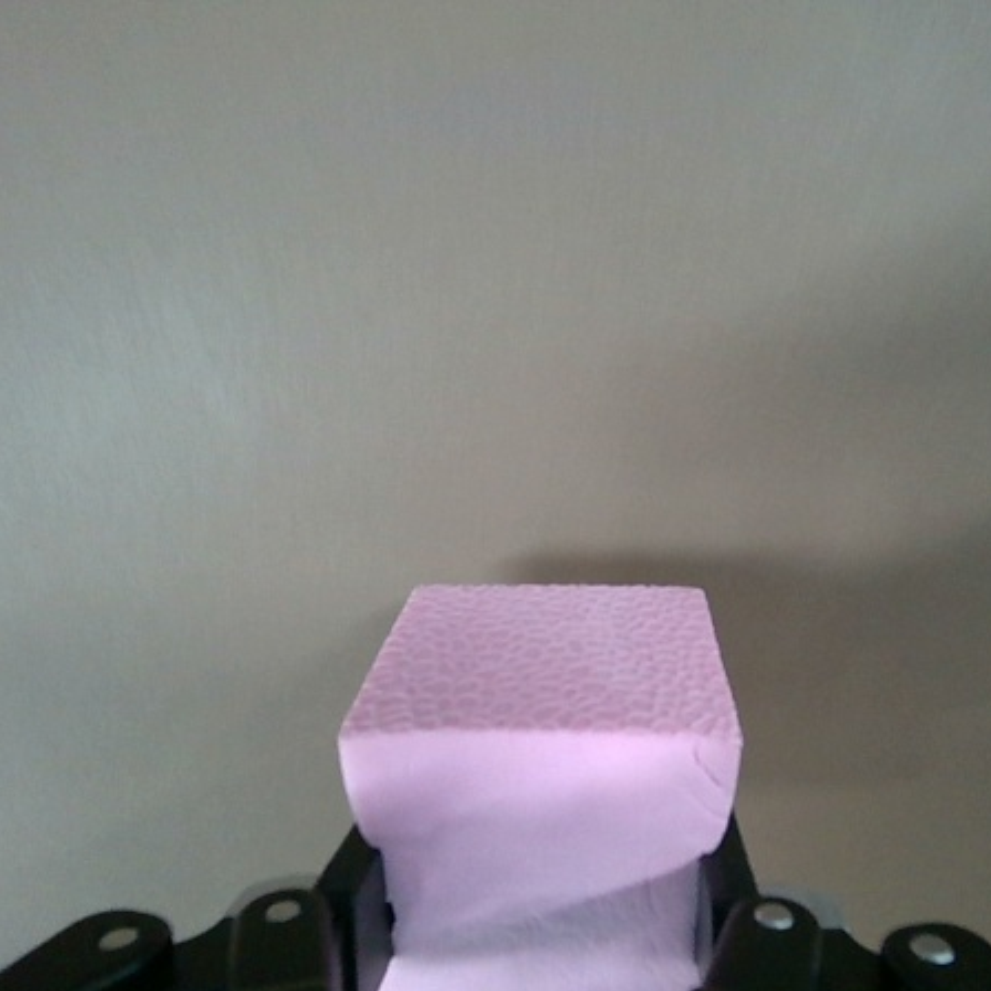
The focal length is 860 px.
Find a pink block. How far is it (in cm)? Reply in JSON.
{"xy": [540, 735], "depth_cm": 12.1}
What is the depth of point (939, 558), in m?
0.208
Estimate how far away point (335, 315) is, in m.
0.195
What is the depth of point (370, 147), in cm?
18.6
